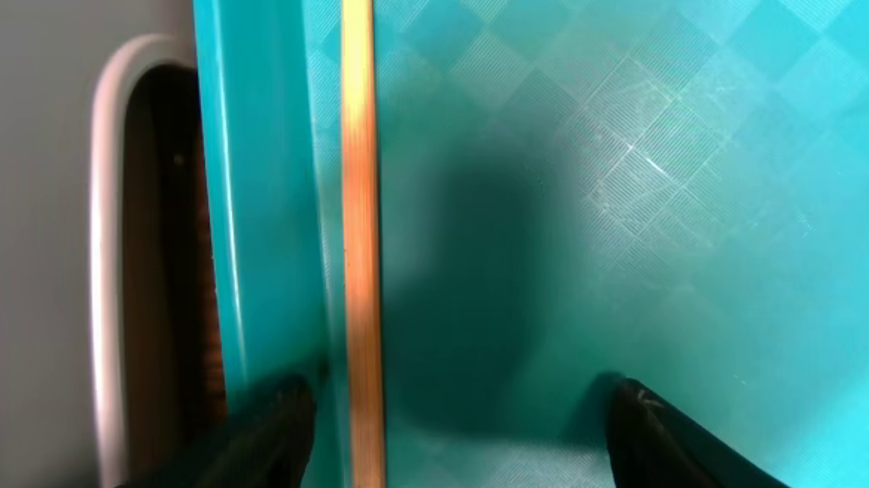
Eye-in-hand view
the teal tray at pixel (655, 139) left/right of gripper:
right
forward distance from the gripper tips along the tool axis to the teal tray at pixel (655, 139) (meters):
0.023
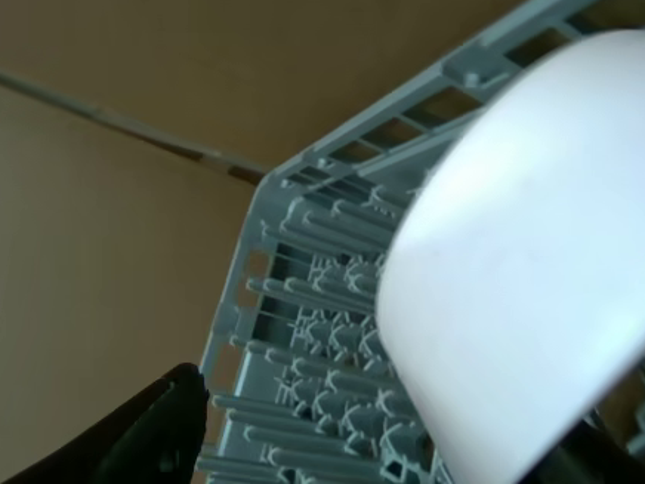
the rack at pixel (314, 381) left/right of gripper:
left
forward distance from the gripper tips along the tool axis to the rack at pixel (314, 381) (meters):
0.247
